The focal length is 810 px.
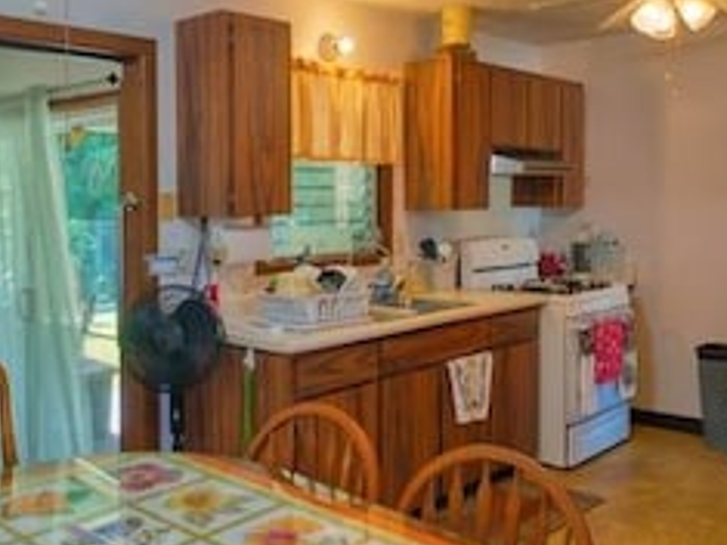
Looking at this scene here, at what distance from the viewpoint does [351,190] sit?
170 inches

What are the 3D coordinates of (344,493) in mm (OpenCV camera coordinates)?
(-62, 526, 2037)

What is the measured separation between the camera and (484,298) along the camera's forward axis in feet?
14.2

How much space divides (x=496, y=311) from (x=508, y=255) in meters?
1.00

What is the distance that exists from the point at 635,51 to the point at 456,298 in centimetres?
212

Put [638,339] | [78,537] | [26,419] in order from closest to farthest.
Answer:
[78,537] → [26,419] → [638,339]

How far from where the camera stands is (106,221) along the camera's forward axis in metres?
3.97

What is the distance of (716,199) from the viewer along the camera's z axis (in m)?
5.02

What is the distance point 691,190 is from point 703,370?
1060mm

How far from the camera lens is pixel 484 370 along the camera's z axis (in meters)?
3.96

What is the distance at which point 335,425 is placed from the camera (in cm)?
216

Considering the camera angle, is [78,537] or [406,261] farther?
[406,261]

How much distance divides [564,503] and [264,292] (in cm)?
208

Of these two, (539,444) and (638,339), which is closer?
(539,444)

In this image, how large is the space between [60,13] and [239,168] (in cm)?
90

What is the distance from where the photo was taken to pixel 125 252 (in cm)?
317

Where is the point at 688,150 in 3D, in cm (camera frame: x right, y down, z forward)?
(189, -76, 508)

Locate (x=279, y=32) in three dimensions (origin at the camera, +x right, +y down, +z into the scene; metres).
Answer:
(-0.36, -1.01, 3.29)

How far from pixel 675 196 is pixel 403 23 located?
203 cm

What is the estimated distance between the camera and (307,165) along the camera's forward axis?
4054mm

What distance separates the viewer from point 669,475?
174 inches

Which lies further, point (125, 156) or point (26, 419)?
point (26, 419)

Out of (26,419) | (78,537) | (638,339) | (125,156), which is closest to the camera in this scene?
(78,537)
